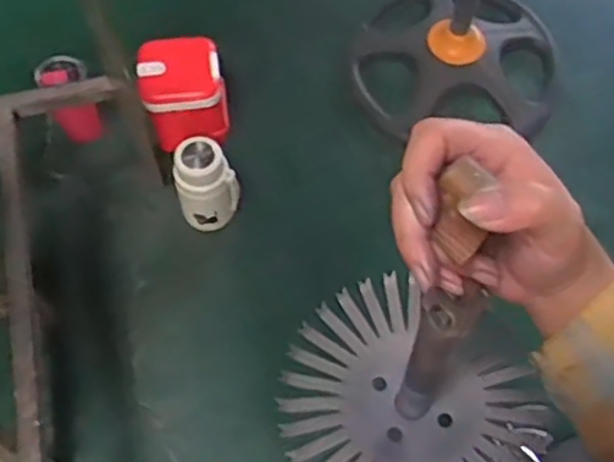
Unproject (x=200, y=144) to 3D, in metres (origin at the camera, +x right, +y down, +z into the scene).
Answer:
(-0.187, -0.154, 1.395)

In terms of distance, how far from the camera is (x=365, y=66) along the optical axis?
169.1 centimetres

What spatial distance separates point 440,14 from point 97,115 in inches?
31.22

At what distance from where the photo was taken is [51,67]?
1.521m

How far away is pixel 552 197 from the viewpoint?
0.312 metres

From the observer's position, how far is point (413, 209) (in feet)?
1.093

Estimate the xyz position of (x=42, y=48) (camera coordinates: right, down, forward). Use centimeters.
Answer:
(-58.3, -40.5, 175.8)

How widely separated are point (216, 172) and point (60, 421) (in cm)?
50.7

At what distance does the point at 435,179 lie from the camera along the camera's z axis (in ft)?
1.079

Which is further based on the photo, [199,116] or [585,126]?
[585,126]

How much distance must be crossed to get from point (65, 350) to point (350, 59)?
828 millimetres

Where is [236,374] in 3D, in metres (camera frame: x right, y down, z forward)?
(-0.127, 0.259, 1.424)

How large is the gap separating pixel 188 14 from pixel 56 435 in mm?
846

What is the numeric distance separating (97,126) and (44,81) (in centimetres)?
15.8

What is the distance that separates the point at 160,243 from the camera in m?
1.536

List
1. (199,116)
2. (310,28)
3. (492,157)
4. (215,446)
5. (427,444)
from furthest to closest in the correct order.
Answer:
(310,28) > (199,116) > (215,446) > (427,444) > (492,157)

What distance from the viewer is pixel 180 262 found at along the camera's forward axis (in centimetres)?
151.5

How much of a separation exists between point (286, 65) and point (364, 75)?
17.6 cm

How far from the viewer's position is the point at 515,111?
1.671 metres

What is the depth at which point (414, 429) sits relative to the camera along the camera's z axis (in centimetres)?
61.3

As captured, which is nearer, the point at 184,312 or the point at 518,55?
the point at 184,312

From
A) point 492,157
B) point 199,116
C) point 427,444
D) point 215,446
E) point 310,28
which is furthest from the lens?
point 310,28

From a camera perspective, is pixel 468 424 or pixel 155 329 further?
pixel 155 329
